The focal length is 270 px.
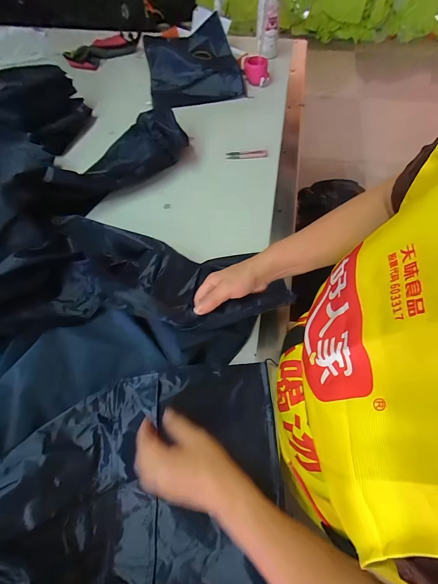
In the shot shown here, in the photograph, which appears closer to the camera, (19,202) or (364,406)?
(364,406)

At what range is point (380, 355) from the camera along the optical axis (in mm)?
186

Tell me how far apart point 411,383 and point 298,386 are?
0.19m

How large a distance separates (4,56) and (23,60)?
0.12m

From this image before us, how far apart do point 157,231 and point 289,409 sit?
0.52m

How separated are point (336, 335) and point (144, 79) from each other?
3.351ft

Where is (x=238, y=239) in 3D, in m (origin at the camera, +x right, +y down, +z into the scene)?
(0.057, -0.139, 0.737)

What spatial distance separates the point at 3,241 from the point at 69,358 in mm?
232

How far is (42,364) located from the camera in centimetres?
45.4

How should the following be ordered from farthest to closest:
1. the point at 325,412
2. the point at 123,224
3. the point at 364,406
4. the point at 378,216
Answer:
the point at 123,224 → the point at 378,216 → the point at 325,412 → the point at 364,406

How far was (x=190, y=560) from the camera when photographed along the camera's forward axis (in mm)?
333

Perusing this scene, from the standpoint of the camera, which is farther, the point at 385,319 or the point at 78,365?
the point at 78,365

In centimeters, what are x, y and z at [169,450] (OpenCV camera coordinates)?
(-5.1, 17.3, 30.1)

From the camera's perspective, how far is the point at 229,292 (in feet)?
1.22

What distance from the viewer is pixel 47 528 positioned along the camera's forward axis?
32.9cm

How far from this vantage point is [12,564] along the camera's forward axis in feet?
0.98

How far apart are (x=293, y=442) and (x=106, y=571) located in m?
0.27

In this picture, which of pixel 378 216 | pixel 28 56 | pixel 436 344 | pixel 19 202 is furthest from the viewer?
pixel 28 56

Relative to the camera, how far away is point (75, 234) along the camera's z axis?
0.55 meters

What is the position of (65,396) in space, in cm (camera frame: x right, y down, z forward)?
(-23.1, 16.1, 43.8)

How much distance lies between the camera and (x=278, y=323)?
51.3 centimetres

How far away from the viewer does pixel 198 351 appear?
430mm

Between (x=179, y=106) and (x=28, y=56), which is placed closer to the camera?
(x=179, y=106)
